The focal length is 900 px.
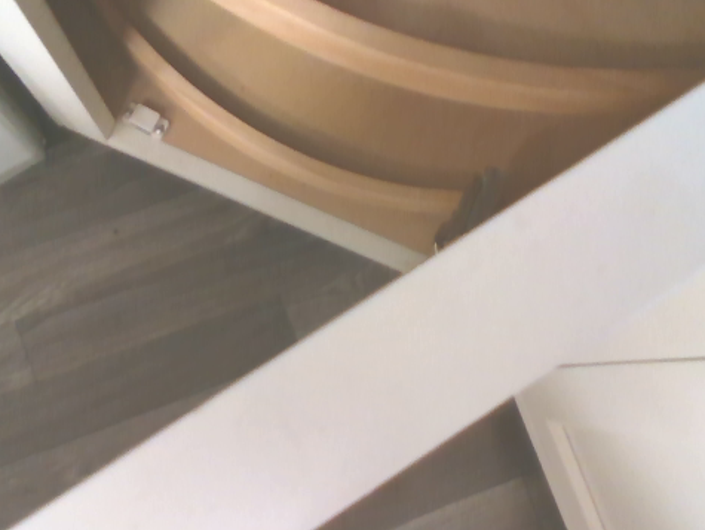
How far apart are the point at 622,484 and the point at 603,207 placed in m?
0.64

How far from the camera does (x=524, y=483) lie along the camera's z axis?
935 mm

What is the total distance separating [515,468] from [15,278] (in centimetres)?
54.2

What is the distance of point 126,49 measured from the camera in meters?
0.77

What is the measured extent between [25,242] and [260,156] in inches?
10.41

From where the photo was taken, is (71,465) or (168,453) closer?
(168,453)

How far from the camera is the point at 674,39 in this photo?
1.706 feet

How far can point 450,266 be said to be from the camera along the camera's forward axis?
112 mm

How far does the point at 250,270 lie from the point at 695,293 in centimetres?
50.9

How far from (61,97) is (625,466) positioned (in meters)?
0.52

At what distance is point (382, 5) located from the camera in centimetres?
49.8

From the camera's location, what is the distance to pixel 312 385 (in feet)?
0.36

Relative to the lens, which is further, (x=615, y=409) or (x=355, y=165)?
(x=355, y=165)

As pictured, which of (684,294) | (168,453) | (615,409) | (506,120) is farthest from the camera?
(506,120)

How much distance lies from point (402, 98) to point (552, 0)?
0.957ft

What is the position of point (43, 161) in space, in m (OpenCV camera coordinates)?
(-0.308, -0.104, 0.893)

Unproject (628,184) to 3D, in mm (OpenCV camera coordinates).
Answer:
(35, -10, 116)

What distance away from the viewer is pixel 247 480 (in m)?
0.11

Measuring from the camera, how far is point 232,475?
0.11 metres

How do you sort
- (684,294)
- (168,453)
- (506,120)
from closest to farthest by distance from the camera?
1. (168,453)
2. (684,294)
3. (506,120)

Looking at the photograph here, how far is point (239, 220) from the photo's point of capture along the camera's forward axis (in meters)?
0.92

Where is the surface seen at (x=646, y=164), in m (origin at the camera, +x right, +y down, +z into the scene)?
(0.037, -0.013, 0.116)
